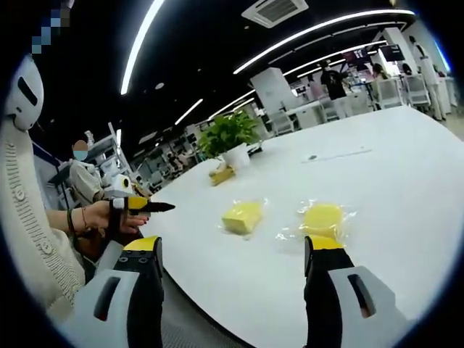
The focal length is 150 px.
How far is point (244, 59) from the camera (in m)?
3.536
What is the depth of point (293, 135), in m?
1.026
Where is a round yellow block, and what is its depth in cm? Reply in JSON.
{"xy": [322, 217], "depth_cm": 22.5}
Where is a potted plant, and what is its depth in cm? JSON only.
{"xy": [228, 137], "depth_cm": 79.2}
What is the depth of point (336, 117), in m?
2.328
